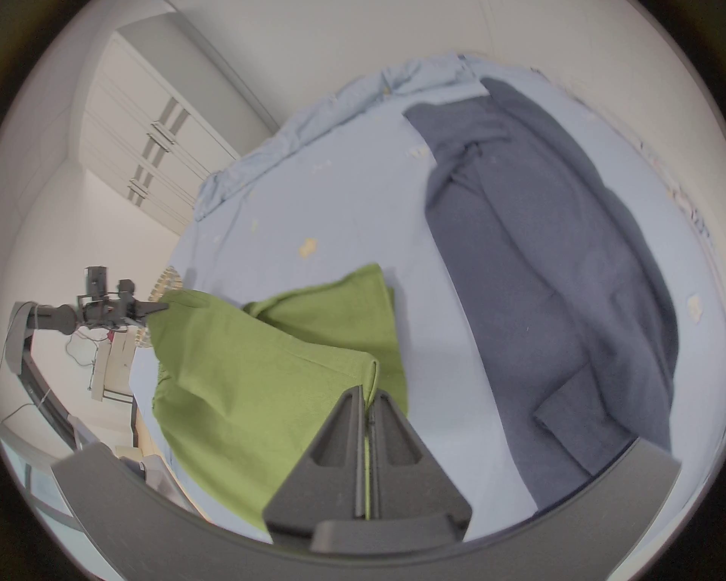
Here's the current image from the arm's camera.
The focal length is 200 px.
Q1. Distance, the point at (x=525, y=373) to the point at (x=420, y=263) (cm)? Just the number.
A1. 13.3

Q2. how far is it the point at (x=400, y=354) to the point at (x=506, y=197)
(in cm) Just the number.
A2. 19.3

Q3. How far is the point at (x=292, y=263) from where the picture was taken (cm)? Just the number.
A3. 27.8

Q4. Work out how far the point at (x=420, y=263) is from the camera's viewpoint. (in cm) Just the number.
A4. 19.1

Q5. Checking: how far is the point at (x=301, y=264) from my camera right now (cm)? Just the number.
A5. 26.9

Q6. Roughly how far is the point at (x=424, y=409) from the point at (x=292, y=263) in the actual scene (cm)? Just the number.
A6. 24.7

